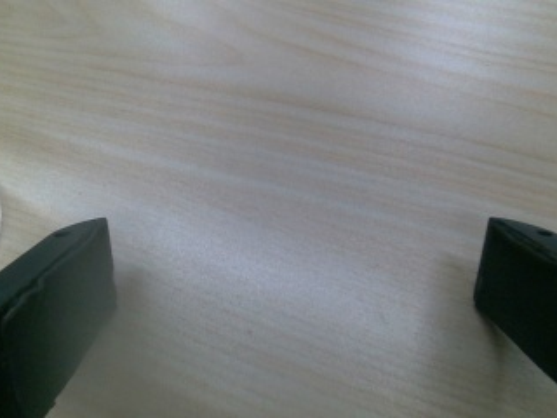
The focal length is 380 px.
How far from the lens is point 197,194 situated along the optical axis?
0.118 meters

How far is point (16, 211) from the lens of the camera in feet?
0.370

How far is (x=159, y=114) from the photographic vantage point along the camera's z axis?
13.0 cm

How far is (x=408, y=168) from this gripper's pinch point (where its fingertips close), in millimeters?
45

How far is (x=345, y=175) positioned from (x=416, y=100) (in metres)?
0.042

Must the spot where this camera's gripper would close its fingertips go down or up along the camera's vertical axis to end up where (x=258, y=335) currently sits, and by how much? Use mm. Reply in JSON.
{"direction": "down", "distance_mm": 27}

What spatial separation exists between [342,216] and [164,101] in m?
0.074

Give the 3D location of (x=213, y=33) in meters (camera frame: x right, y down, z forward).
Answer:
(-0.026, -0.069, 0.147)

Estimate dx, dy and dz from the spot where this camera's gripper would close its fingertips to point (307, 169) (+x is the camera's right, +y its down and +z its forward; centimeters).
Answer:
(0.6, -1.9, 1.0)

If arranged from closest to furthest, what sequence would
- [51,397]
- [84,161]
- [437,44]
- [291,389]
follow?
1. [51,397]
2. [291,389]
3. [84,161]
4. [437,44]

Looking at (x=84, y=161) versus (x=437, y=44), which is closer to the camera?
(x=84, y=161)

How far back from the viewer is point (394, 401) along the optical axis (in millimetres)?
96

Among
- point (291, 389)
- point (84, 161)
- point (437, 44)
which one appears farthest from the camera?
point (437, 44)

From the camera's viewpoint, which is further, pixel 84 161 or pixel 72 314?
pixel 84 161

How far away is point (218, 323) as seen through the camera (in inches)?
4.00

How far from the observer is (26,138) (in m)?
0.124

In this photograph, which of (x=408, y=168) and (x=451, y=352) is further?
(x=408, y=168)

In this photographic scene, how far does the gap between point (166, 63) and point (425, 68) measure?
3.82 inches

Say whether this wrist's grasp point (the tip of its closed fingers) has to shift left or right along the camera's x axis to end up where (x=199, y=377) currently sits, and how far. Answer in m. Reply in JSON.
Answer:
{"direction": "left", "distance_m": 0.024}

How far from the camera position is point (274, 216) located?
0.379ft

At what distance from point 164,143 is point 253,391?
8.1 centimetres

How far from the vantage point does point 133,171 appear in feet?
0.394

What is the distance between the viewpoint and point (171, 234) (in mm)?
112

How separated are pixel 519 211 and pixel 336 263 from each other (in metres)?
0.060

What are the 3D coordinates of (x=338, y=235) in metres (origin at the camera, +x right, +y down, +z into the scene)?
(0.018, 0.008, 0.114)

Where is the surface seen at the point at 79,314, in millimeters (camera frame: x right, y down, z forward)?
(-39, 21, 72)
